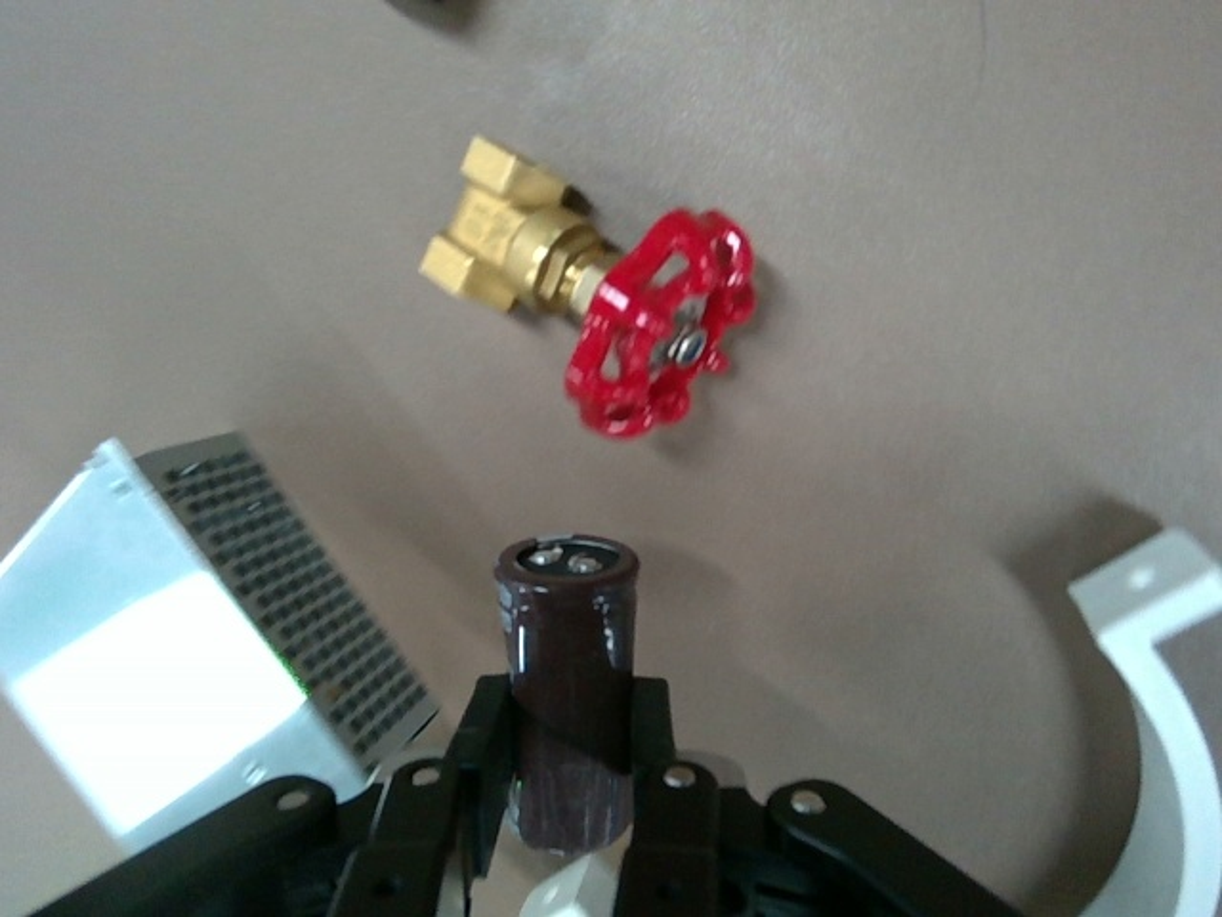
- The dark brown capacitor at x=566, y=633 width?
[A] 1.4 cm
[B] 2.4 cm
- B
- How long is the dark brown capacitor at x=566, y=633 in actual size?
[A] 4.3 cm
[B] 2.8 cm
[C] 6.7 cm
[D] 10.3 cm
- C
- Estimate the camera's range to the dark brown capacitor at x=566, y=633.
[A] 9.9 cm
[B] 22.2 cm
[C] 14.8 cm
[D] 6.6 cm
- C
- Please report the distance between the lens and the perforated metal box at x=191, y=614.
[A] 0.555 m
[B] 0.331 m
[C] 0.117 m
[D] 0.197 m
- D
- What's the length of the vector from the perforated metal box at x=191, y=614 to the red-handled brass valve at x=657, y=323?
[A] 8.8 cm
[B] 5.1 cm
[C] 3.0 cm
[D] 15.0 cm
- D
